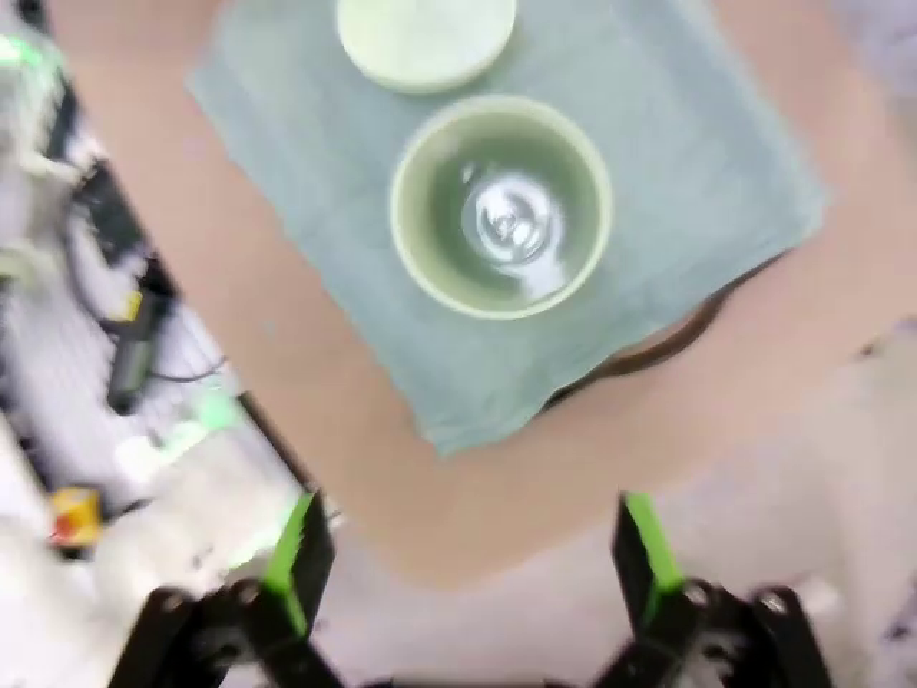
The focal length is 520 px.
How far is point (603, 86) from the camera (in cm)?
32.0
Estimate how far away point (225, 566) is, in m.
0.464
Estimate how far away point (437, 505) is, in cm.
42.5
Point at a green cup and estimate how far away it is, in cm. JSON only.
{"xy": [502, 197], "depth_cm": 34.7}
